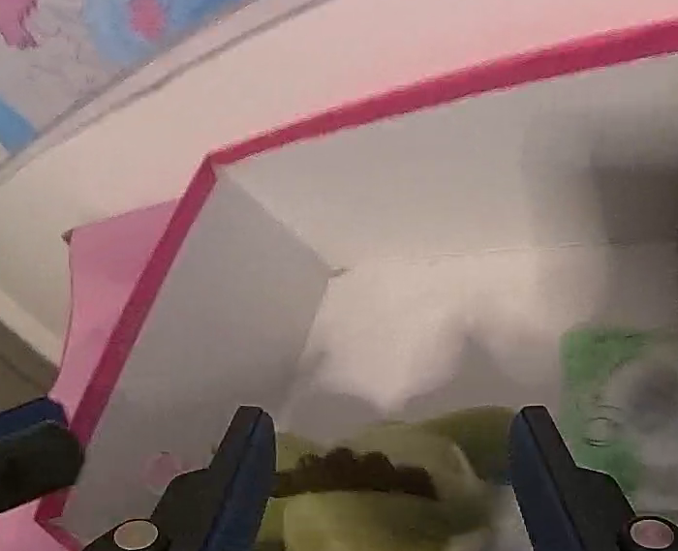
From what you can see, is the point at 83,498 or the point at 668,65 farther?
the point at 83,498

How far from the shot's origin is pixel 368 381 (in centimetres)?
26.0

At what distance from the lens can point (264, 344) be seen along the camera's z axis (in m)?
0.281

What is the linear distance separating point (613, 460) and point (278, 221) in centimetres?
19.2

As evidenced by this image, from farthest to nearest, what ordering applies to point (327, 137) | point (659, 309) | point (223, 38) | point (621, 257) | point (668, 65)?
point (223, 38)
point (327, 137)
point (621, 257)
point (659, 309)
point (668, 65)

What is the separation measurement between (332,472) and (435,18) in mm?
170

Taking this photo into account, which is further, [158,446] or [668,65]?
[158,446]

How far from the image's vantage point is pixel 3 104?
45.8 centimetres

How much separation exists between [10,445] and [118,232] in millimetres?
368

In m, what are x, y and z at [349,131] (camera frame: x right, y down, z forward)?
(0.003, -0.053, 0.217)

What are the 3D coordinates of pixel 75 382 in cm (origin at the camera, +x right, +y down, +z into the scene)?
(-22.8, 9.2, 47.5)

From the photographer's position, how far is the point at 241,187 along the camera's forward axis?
274 mm

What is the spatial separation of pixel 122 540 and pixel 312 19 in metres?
0.226

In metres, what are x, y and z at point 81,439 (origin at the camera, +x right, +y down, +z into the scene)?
(-0.099, 0.062, 0.208)

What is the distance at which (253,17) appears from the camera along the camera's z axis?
0.258m

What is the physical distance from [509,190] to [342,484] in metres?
0.121

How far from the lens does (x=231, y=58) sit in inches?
11.35

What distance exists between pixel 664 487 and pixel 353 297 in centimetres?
18.5

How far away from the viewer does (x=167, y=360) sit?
0.788 ft

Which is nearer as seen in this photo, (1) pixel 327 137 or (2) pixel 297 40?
(1) pixel 327 137

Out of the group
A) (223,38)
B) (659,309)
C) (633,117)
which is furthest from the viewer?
(223,38)

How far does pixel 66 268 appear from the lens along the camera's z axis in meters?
0.799

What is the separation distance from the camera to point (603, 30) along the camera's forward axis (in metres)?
0.185
